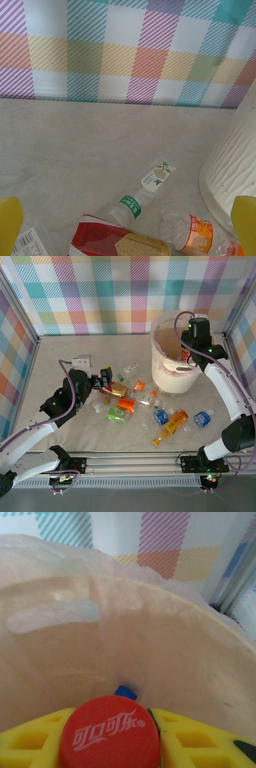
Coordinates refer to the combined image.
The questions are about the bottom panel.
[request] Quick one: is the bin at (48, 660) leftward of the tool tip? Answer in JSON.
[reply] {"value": true}
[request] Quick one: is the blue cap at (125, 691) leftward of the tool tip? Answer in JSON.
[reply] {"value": false}
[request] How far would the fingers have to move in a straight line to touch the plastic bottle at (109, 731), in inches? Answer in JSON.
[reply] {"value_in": 1.1}
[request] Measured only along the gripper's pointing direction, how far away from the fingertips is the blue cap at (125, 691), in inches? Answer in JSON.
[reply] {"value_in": 5.9}
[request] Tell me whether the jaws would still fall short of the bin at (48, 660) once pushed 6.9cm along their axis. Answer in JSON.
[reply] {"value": true}
